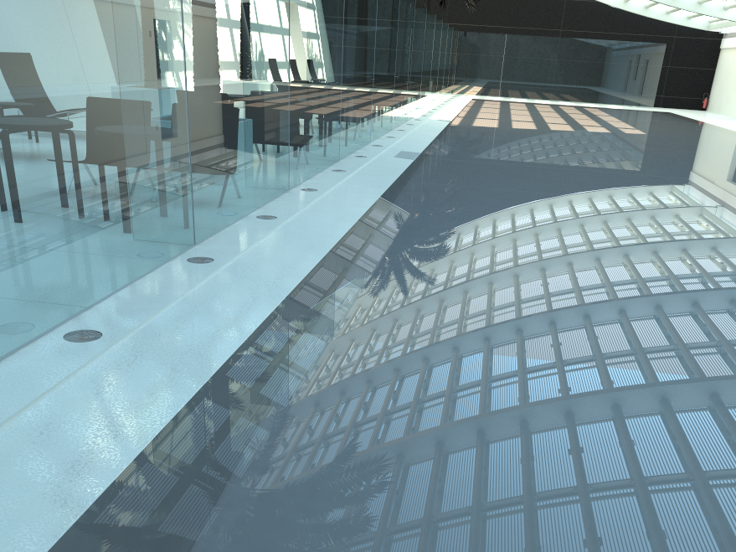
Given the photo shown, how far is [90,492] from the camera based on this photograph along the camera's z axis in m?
2.55

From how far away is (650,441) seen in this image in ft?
10.4

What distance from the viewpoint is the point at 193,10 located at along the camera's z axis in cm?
572

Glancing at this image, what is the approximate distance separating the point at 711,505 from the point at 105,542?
2214mm

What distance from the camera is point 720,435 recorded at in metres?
3.27

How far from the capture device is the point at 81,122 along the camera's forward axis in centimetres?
425

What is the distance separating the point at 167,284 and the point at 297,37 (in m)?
4.51

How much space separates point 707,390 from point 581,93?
112 feet

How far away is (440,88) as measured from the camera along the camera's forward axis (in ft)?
96.0

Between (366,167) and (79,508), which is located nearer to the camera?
(79,508)

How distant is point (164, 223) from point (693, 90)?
36046mm

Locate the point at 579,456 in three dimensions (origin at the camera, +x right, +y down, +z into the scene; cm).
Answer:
(90, 76, 300)

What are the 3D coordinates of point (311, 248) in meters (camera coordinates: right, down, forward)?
(-0.47, -0.22, 6.25)

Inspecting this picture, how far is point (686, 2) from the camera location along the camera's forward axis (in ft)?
97.0

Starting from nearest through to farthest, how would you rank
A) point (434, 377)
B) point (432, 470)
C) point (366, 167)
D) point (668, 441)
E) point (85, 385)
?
point (432, 470) < point (668, 441) < point (85, 385) < point (434, 377) < point (366, 167)

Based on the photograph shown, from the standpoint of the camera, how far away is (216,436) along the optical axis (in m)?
3.01

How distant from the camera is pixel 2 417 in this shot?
9.79 ft

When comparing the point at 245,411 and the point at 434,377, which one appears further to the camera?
the point at 434,377

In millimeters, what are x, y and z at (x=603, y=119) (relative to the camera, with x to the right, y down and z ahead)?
(7929, -5150, 26007)

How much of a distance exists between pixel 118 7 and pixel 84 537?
3359 millimetres

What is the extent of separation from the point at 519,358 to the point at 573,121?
70.7ft

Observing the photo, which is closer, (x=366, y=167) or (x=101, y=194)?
(x=101, y=194)

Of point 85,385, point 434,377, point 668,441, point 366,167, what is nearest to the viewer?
point 668,441
